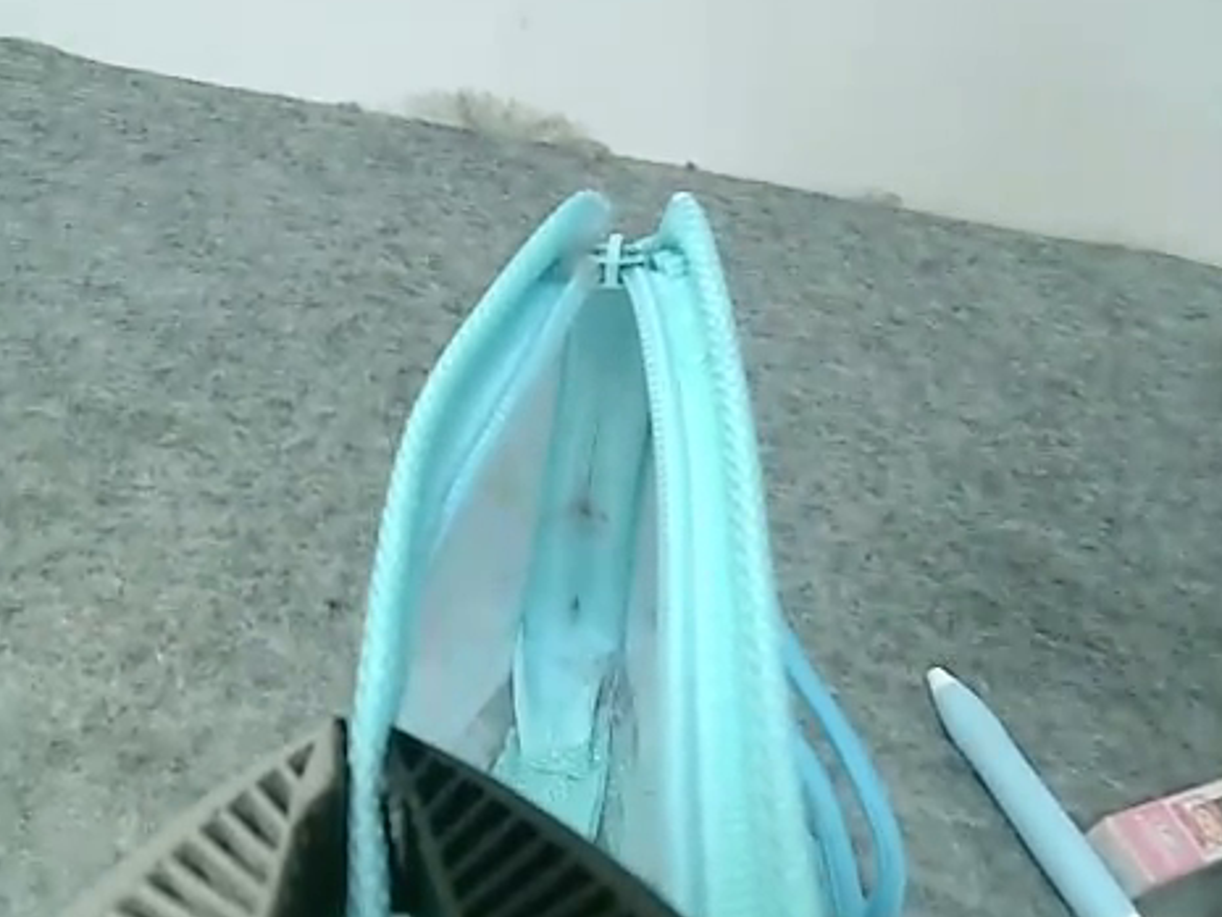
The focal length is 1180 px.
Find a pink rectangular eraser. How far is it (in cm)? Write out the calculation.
Position in the image: (1204, 823)
Opposite edges: (1191, 789), (1220, 860)
Apparent span = √((1220 − 1191)² + (860 − 789)²) = 77 px
Real span ≈ 2.2 cm
Depth = focal length × real span ÷ apparent span = 1180 × 2.2 ÷ 77 = 33.7 cm
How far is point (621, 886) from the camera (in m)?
0.10
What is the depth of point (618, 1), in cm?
54.1
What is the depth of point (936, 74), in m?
0.54
